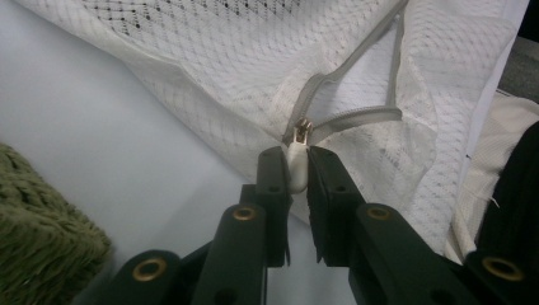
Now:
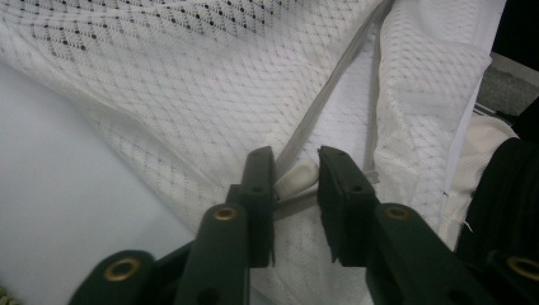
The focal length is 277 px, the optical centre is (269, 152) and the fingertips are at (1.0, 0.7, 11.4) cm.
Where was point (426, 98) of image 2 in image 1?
[447, 66]
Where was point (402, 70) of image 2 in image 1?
[424, 40]
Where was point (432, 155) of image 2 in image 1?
[455, 120]
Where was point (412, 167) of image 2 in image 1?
[432, 125]
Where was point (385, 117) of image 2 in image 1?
[405, 84]
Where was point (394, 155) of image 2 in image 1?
[414, 115]
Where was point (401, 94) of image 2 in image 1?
[422, 61]
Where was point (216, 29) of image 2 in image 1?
[250, 11]
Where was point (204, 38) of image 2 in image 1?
[238, 18]
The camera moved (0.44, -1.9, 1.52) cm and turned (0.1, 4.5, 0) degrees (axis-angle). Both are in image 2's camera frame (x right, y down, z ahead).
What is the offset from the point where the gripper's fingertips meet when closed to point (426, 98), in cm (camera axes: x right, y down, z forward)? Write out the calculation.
Match in image 1: (447, 66)
Lens distortion: small
Without the rotation = (447, 66) rotated by (-0.1, -4.5, 0) degrees = (418, 70)
Disparity in y = 70 - 98 = -28 px
Pixels from centre = 70 - 152 = -82 px
Depth = (focal length × move down - pixels from centre × move ahead) / disparity = (277 × (-1.9) - (-82) × 1.52) / (-28) = (-526.3 - (-124.64)) / (-28) = -401.66 / (-28) = 14.3 cm
Right of the camera = (x - centre x) × depth / focal length = (426 - 269) × 14.3 / 277 = 8.1 cm
Down from the camera = (y - centre y) × depth / focal length = (98 - 152) × 14.3 / 277 = -2.8 cm
From the fingertips = (right, down, depth) - fingertips = (8.1, -2.8, 14.3) - (1.0, 0.7, 11.4) = (7.1, -3.5, 2.9) cm
If I closed now, would that point be between the fingertips? no
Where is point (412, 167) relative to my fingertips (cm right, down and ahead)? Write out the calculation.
Match in image 1: (432, 125)
Lens distortion: small
Without the rotation = (432, 125) rotated by (-0.1, -4.5, 0) degrees = (404, 127)
Disparity in y = 127 - 167 = -40 px
Pixels from centre = 127 - 152 = -25 px
Depth = (focal length × move down - pixels from centre × move ahead) / disparity = (277 × (-1.9) - (-25) × 1.52) / (-40) = (-526.3 - (-38)) / (-40) = -488.3 / (-40) = 12.2 cm
Right of the camera = (x - centre x) × depth / focal length = (412 - 269) × 12.2 / 277 = 6.3 cm
Down from the camera = (y - centre y) × depth / focal length = (167 - 152) × 12.2 / 277 = 0.7 cm
From the fingertips = (right, down, depth) - fingertips = (6.3, 0.7, 12.2) - (1.0, 0.7, 11.4) = (5.3, 0.0, 0.8) cm
If I closed now, would that point be between the fingertips? no
